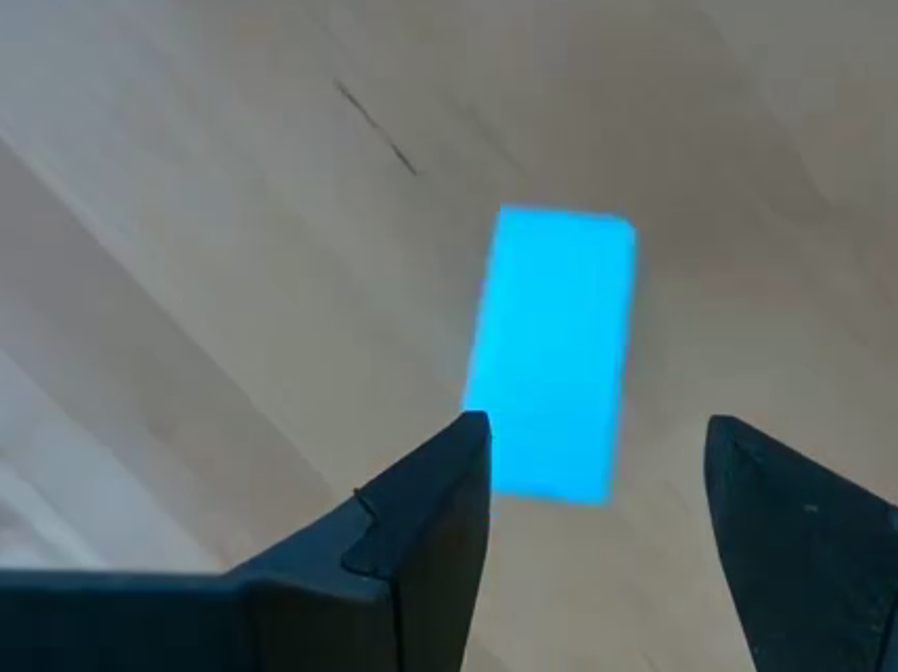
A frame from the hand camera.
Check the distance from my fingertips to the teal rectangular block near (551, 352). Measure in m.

0.028

